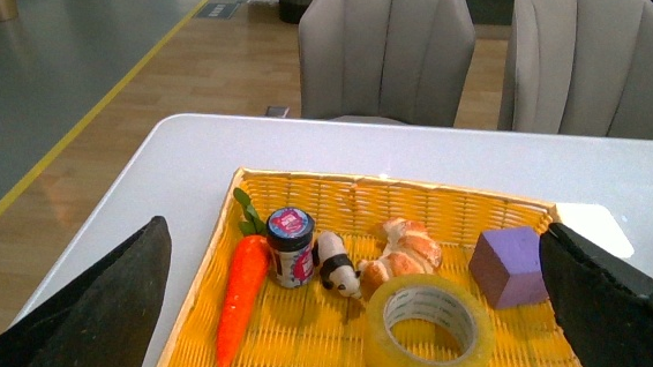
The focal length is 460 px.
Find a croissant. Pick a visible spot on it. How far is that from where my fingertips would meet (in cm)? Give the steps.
Where the fingertips would meet: pixel (348, 236), depth ≈ 10.2 cm
Croissant: pixel (410, 253), depth ≈ 48.5 cm
Ahead = object depth - fingertip depth = 48.5 - 10.2 = 38.3 cm
Right of the fingertips ≈ 9.8 cm
Down from the fingertips ≈ 9.9 cm
Distance = √(ahead² + right² + down²) = √(38.3² + 9.8² + 9.9²) = 40.8 cm
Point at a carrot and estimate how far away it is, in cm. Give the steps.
Location: (252, 259)
Opposite edges: (224, 300), (252, 307)
Span in pixels = √((252 - 224)² + (307 - 300)²) = 29 px
Physical span ≈ 2.8 cm
Distance from the camera = focal length · physical span / span in pixels = 460 · 2.8 / 29 = 44.4 cm
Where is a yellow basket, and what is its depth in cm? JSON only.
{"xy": [300, 358], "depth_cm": 43.2}
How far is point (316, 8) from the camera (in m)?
1.033
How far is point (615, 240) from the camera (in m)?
0.575
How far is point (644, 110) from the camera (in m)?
1.005
